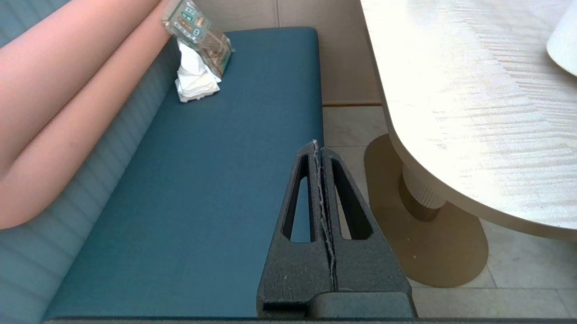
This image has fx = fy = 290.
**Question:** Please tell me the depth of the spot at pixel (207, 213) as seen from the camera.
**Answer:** Approximately 61.7 centimeters

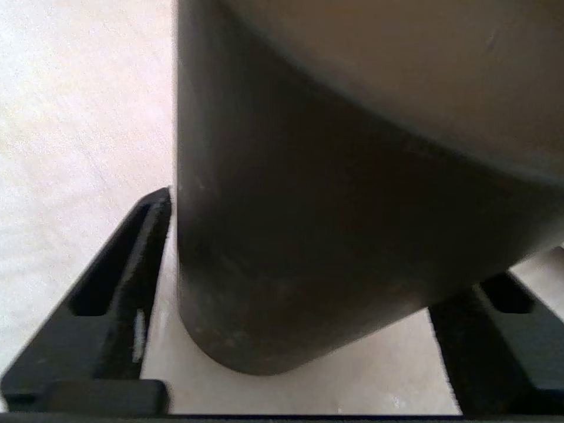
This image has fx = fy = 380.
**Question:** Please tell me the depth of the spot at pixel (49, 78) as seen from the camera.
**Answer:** Approximately 19.4 centimeters

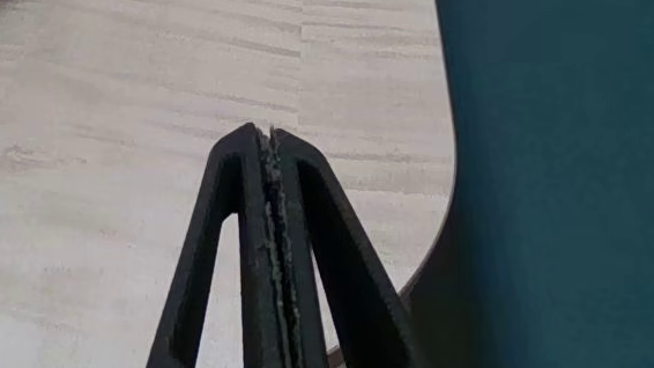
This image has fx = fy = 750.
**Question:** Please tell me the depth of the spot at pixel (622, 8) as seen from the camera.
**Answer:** Approximately 96.6 centimeters

